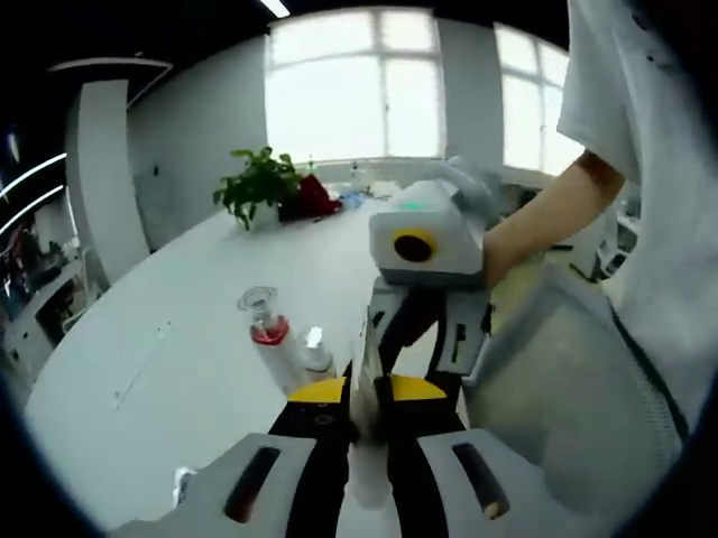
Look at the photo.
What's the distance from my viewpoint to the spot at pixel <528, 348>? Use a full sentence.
In this image, the depth of the spot at pixel <528, 348> is roughly 8.7 in.
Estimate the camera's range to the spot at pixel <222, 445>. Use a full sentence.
The distance from the camera to the spot at pixel <222, 445> is 8.0 in.
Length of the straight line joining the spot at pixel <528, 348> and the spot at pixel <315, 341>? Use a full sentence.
Between the spot at pixel <528, 348> and the spot at pixel <315, 341>, the distance is 9.7 in.
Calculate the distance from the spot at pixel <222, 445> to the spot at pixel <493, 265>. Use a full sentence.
The Euclidean distance from the spot at pixel <222, 445> to the spot at pixel <493, 265> measures 15.3 in.
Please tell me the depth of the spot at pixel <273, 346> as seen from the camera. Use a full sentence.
The z-distance from the camera to the spot at pixel <273, 346> is 8.8 in.
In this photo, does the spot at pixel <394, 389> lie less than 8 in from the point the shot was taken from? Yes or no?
Yes
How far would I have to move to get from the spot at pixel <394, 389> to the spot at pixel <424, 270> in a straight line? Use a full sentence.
The spot at pixel <394, 389> and the spot at pixel <424, 270> sit about 3.4 in from each other.
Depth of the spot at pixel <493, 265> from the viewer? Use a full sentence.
The spot at pixel <493, 265> has a depth from the camera of 8.0 in.
